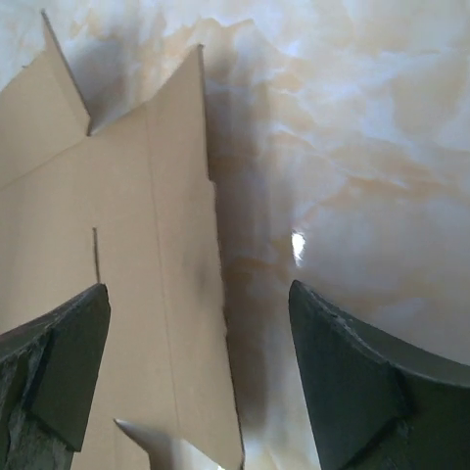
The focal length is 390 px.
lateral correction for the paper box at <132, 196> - Left.
